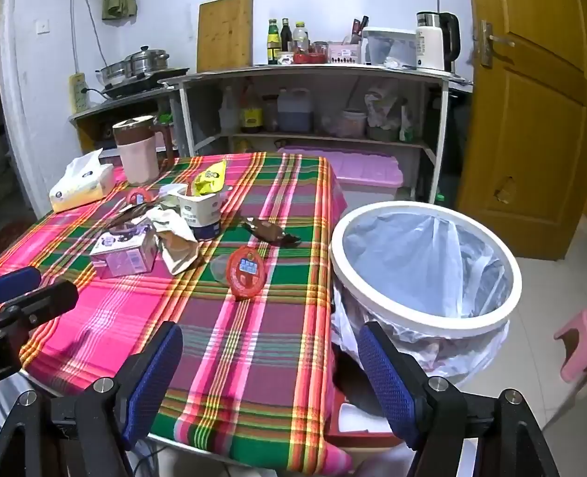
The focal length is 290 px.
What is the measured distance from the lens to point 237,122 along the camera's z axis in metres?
1.333

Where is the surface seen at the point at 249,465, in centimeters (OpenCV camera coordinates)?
(-2.5, 14.5, 14.0)

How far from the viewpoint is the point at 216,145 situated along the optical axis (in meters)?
1.380

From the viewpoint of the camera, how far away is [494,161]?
90.8cm

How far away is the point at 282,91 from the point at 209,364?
50.48 inches

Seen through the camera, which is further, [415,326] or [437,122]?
[437,122]

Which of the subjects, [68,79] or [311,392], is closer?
[311,392]

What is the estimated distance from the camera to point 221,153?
1451 mm

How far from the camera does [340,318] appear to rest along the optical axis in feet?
0.978

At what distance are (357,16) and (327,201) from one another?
4.000 feet

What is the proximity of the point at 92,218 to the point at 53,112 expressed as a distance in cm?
120.9

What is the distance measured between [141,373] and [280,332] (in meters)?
0.166

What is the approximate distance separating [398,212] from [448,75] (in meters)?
0.712

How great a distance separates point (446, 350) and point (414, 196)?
1347 mm

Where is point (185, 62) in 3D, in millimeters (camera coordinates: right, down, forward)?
(-576, -998, 1304)

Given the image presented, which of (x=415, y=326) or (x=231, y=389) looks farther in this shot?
(x=415, y=326)

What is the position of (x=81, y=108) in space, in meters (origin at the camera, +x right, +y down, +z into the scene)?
(-1.145, -0.746, 1.141)

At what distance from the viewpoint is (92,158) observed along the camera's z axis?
0.491 meters

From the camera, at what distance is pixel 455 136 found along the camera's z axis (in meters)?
1.120

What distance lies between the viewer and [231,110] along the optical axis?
4.215ft

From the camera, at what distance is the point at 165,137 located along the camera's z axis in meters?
0.508
